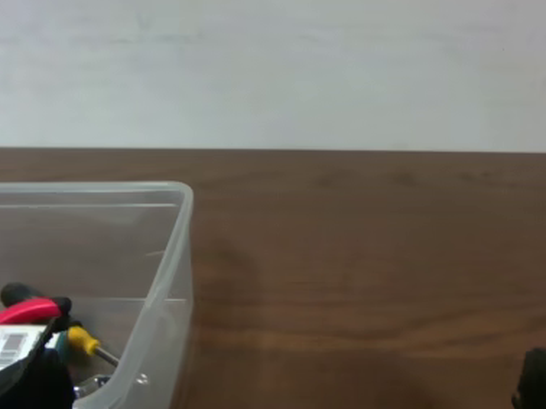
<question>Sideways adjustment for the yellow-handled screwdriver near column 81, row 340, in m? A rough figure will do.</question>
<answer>Approximately 0.14 metres to the left.</answer>
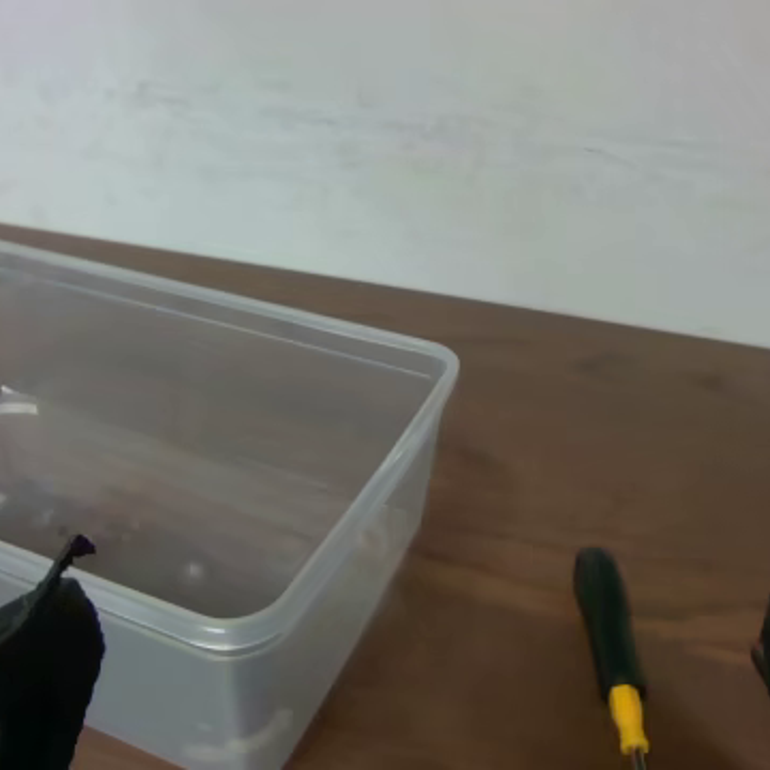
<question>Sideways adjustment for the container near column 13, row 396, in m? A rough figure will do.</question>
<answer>Approximately 0.26 metres to the left.</answer>
